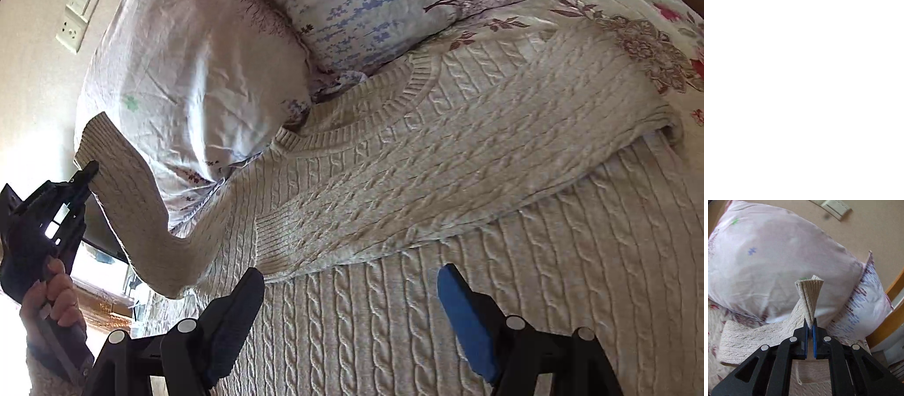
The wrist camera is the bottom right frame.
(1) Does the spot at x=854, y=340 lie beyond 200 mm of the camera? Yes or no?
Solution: yes
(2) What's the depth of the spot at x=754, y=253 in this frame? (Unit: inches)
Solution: Somewhere near 6.0 in.
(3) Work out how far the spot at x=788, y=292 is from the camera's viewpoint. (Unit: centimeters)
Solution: 20.8 cm, roughly.
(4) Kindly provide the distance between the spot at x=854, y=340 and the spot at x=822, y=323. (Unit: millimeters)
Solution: Roughly 353 mm.
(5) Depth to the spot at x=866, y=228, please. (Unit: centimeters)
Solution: Looks like 23.5 cm.
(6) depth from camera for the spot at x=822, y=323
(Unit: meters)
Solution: That's 0.307 m.
